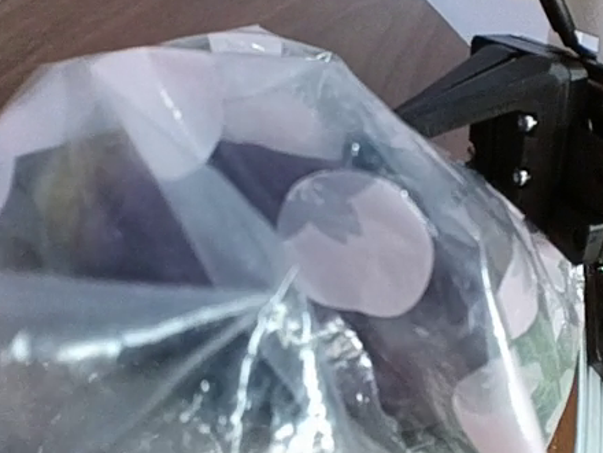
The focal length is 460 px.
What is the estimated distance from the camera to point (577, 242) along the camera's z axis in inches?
5.68

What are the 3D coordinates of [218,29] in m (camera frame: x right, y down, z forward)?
(-0.040, -0.094, 0.206)

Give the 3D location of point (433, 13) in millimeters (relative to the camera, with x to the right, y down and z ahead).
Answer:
(126, -207, 402)

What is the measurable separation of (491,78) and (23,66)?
16.4 centimetres

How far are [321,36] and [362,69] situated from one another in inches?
1.26

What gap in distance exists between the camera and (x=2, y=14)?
0.140m

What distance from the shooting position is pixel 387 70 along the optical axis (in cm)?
28.6

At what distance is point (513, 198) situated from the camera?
15.7 centimetres

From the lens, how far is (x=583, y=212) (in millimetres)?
143

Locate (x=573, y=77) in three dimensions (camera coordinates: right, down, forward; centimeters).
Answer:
(9.3, -5.2, 13.4)

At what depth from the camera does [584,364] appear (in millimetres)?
298

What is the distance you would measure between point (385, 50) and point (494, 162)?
164 mm

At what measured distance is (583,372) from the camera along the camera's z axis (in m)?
0.293

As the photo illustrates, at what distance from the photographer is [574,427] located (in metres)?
0.258

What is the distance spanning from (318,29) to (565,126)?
6.45 inches

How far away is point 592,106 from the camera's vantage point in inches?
5.39
